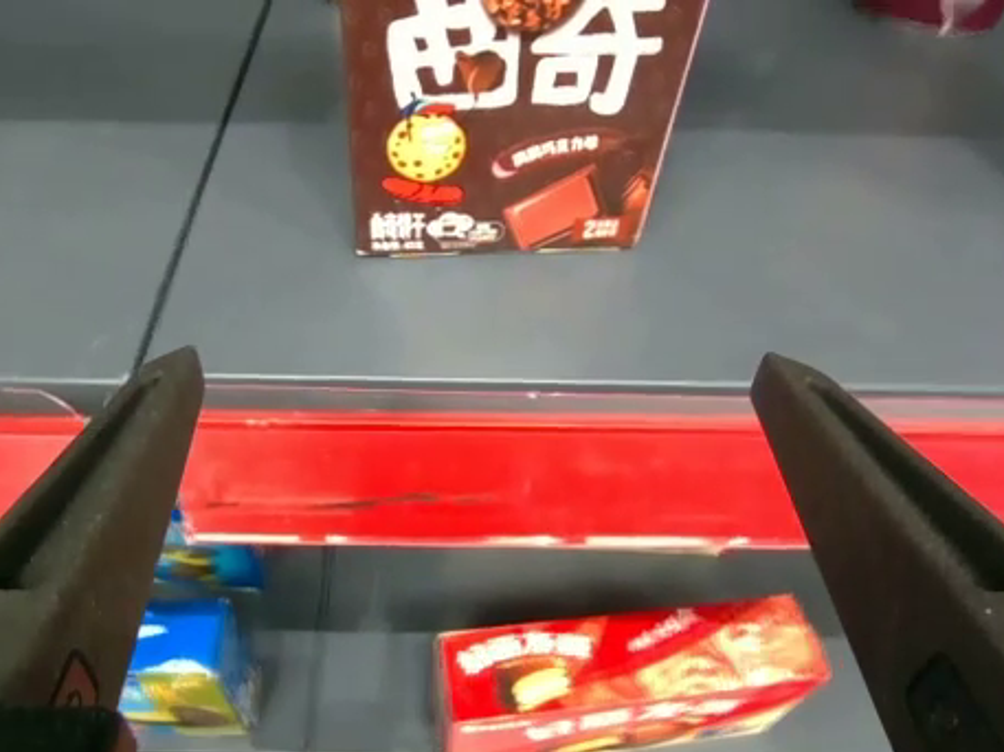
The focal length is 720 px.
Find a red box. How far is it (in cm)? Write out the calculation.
Pixel: (614, 682)
Endpoints: (439, 703), (825, 660)
Span in pixels = √((825 - 439)² + (703 - 660)²) = 388 px
Actual span ≈ 24.8 cm
Distance = focal length × actual span / span in pixels = 720 × 24.8 / 388 = 46.0 cm
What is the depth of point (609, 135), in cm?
20.2
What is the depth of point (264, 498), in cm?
21.0
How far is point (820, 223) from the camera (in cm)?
24.3
